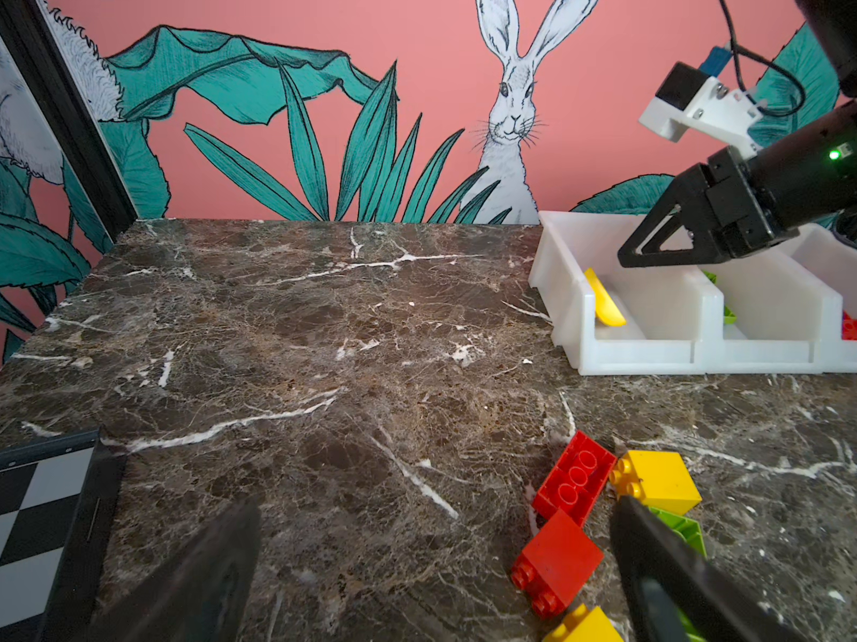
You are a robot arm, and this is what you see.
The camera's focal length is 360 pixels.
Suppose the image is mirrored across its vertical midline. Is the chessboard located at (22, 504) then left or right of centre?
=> right
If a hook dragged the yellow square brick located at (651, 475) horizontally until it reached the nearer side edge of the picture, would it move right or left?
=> right
